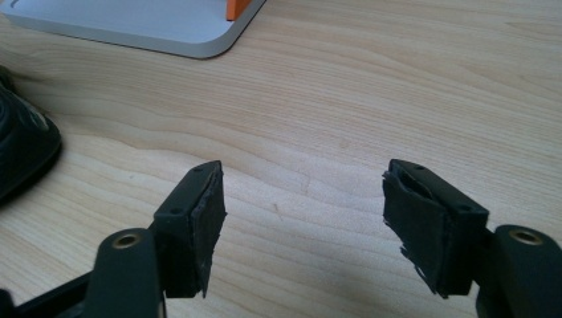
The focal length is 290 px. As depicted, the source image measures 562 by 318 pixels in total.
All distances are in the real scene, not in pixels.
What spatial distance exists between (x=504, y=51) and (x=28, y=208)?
0.310 metres

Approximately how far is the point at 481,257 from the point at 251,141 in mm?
127

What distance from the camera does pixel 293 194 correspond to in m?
0.150

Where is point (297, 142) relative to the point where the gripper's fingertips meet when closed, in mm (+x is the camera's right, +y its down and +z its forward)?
(1, -16, 55)

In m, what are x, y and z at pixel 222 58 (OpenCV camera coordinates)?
(-0.044, -0.075, 0.215)

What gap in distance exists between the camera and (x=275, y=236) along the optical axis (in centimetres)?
13.9

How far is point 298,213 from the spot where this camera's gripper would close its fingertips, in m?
0.038

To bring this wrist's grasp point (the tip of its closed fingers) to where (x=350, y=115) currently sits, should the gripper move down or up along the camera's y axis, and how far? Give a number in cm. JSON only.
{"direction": "up", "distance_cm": 3.2}

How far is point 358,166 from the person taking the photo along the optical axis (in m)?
0.155

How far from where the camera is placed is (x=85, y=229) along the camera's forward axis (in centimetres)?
15.0

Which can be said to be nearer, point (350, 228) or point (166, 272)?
point (166, 272)

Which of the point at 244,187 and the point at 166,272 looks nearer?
the point at 166,272

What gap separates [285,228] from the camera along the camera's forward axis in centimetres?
14.0

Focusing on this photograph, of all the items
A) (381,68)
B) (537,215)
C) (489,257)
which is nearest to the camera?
(489,257)

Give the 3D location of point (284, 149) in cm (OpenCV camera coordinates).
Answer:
(0.2, -0.6, 16.6)

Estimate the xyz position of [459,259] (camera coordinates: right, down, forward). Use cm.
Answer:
(4.3, 2.4, 6.8)

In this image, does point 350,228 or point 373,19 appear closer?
point 350,228

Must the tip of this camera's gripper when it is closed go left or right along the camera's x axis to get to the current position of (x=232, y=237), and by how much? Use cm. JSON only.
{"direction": "left", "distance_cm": 3.2}

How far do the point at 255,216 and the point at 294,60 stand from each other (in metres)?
0.119

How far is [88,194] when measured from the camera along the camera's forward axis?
0.530ft

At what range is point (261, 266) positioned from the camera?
13.2cm

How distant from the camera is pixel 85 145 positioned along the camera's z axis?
0.596ft

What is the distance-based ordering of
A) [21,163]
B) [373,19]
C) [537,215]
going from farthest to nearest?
[373,19], [21,163], [537,215]

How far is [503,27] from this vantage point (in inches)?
8.06

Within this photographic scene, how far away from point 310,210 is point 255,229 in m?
0.029

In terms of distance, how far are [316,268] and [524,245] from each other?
0.084 m

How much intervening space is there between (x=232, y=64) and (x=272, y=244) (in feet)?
0.446
